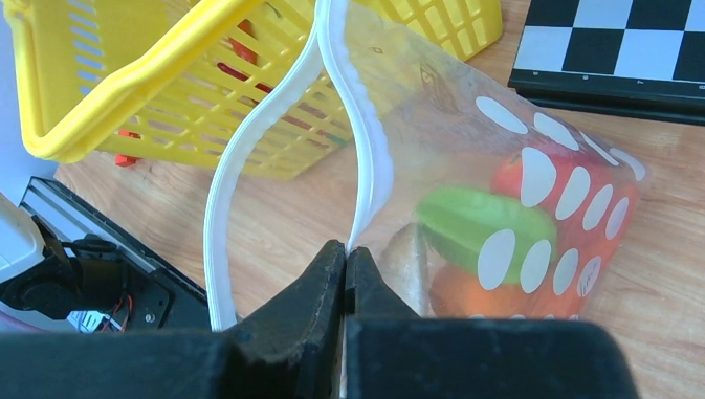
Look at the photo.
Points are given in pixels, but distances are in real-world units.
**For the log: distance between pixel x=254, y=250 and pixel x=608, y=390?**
about 47.4 centimetres

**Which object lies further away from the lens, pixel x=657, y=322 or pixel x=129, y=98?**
pixel x=657, y=322

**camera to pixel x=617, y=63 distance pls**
about 31.0 centimetres

